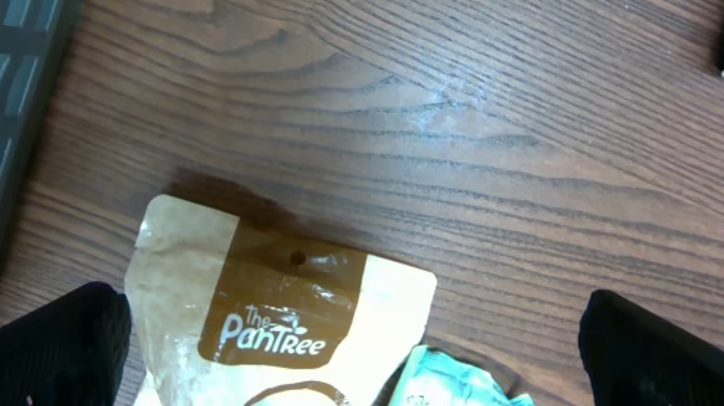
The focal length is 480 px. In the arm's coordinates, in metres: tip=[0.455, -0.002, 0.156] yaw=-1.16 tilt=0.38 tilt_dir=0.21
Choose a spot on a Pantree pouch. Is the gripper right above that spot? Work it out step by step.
Pantree pouch: at (280, 317)
Going straight down, the gripper lands at: (323, 181)
Offset right in the image ≈ -0.021 m
Offset up in the image ≈ -0.061 m
Image right, in the arm's axes = (cos(yaw), sin(yaw)) = (cos(-1.16), sin(-1.16)) = (0.399, -0.917)
Image up, in the arm's axes = (-sin(yaw), cos(yaw)) = (0.917, 0.399)
Move = offset right × image right + offset up × image up = -0.021 × (0.399, -0.917) + (-0.061) × (0.917, 0.399) = (-0.064, -0.005) m
Target = tip + move = (0.455, -0.002) + (-0.064, -0.005) = (0.391, -0.007) m
Length of the move = √((-0.064)² + (-0.005)²) = 0.064 m
Lined up (within 0.02 m)? 0.064 ≥ 0.02, so no
